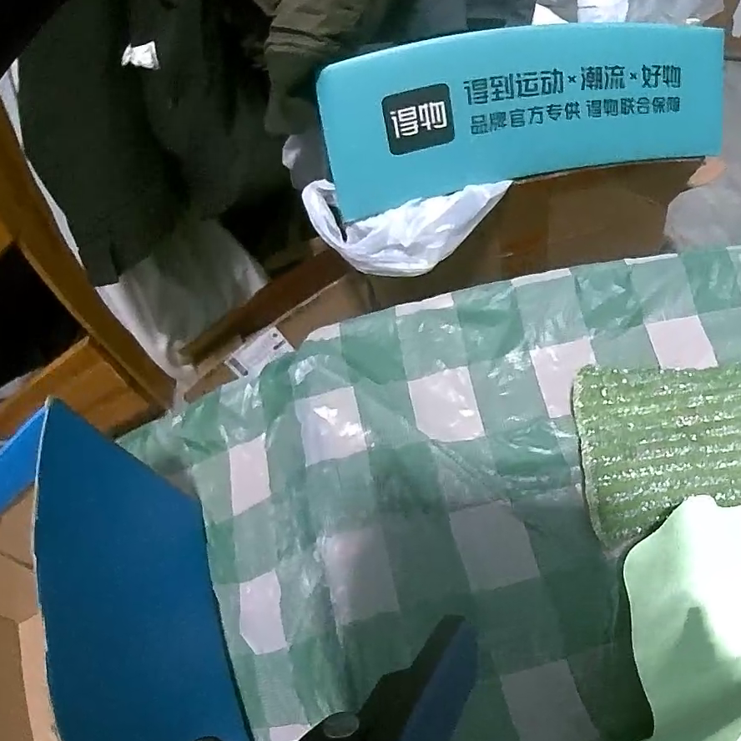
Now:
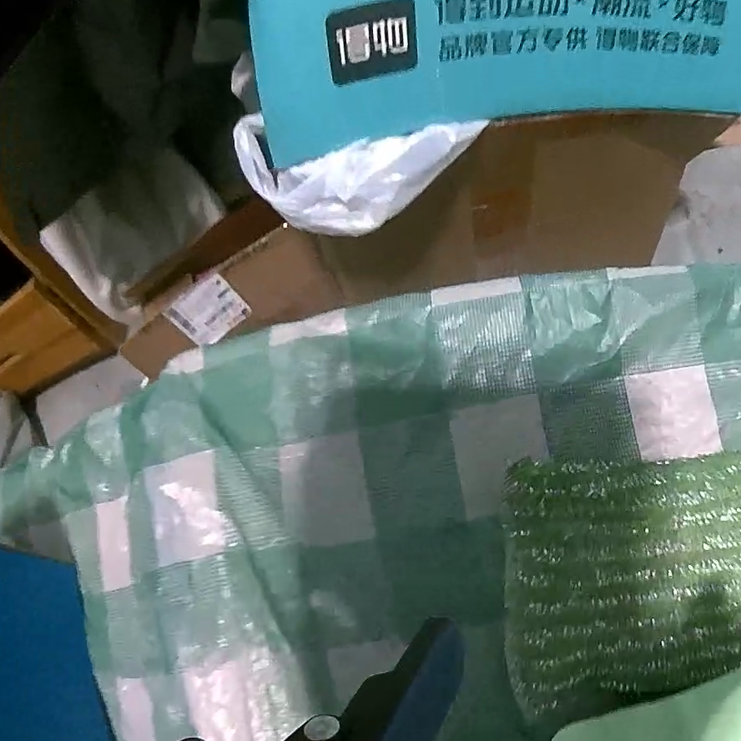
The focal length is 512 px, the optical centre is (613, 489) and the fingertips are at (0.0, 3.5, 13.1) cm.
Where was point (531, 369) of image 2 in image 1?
[582, 322]
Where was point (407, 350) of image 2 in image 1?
[500, 314]
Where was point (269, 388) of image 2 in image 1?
[397, 343]
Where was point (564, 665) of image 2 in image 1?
[629, 499]
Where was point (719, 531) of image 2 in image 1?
[724, 407]
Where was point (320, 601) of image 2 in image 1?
[443, 477]
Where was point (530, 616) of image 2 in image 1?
[601, 466]
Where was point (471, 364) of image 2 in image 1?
[544, 320]
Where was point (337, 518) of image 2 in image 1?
[454, 423]
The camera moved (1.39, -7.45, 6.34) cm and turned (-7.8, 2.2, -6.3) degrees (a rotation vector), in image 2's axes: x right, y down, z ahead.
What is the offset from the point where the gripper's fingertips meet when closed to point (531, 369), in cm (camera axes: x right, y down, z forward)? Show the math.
Match in image 1: (582, 322)
Lens distortion: small
With the camera's turn undone = (582, 322) rotated by (7.8, -2.2, 6.3) degrees = (584, 237)
Parallax in y = 237 - 369 = -132 px
Pixels from centre = 237 - 489 = -252 px
Depth = (focal length × move down - pixels from centre × move ahead) / parallax = (512 × (-7.45) - (-252) × 6.34) / (-132) = (-3814.4 - (-1597.68)) / (-132) = -2216.72 / (-132) = 16.8 cm
Right of the camera = (x - centre x) × depth / focal length = (531 - 613) × 16.8 / 512 = -2.7 cm
Down from the camera = (y - centre y) × depth / focal length = (369 - 489) × 16.8 / 512 = -3.9 cm
Offset = (right, down, depth) - fingertips = (-2.7, -3.9, 16.8) - (0.0, 3.5, 13.1) = (-2.7, -7.4, 3.7) cm
Between the fingers? no
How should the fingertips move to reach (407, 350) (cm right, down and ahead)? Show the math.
Match in image 1: (500, 314)
Lens distortion: noticeable, but triangulation still works here
With the camera's turn undone = (500, 314) rotated by (7.8, -2.2, 6.3) degrees = (497, 216)
Parallax in y = 216 - 350 = -134 px
Pixels from centre = 216 - 489 = -273 px
Depth = (focal length × move down - pixels from centre × move ahead) / parallax = (512 × (-7.45) - (-273) × 6.34) / (-134) = (-3814.4 - (-1730.82)) / (-134) = -2083.58 / (-134) = 15.5 cm
Right of the camera ≈ -6.8 cm
Down from the camera ≈ -4.6 cm
Offset = (right, down, depth) - fingertips = (-6.8, -4.6, 15.5) - (0.0, 3.5, 13.1) = (-6.8, -8.1, 2.4) cm
Between the fingers? no
